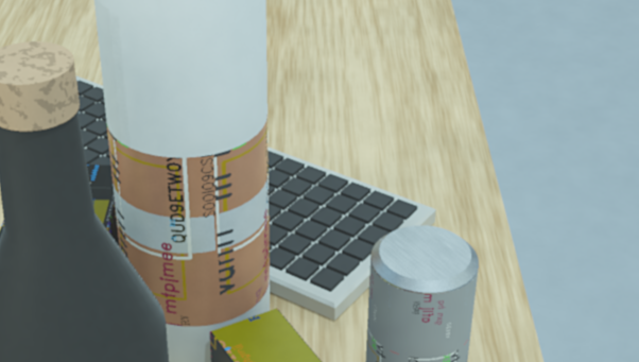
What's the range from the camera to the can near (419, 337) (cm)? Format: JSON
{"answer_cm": 56.6}
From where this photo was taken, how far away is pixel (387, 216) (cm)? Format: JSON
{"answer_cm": 79.8}
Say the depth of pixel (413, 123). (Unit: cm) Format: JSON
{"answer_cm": 93.5}
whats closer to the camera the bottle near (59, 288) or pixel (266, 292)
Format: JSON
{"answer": "bottle near (59, 288)"}
